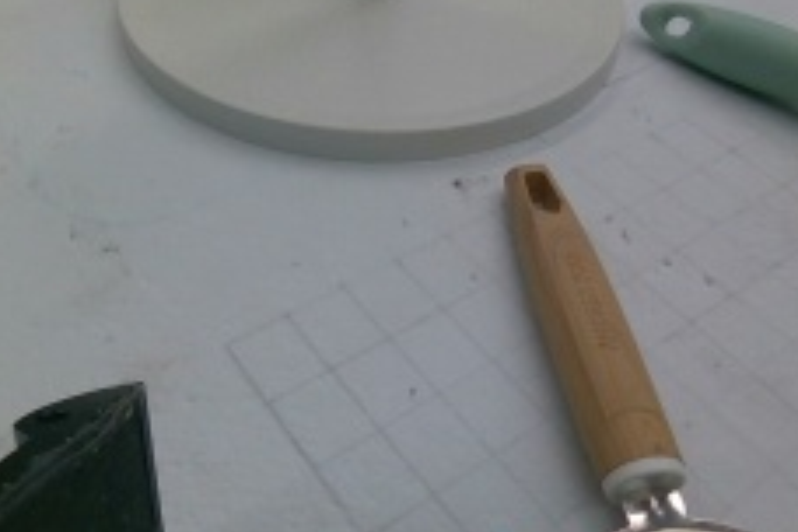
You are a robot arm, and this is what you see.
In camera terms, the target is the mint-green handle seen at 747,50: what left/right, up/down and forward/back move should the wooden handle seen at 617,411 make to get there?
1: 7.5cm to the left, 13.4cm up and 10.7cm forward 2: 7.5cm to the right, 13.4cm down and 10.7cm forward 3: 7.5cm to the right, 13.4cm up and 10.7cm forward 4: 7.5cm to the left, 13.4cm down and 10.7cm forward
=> 3
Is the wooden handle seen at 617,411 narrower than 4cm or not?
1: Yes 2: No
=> 1
